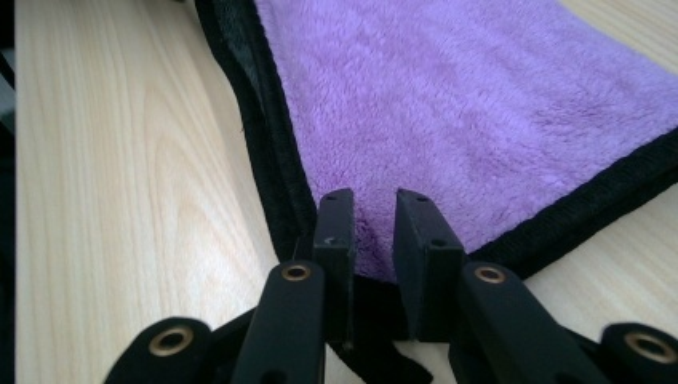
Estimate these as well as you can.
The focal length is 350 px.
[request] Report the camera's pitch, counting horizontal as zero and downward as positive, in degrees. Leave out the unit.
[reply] 59
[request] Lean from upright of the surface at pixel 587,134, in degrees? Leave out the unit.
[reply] 85
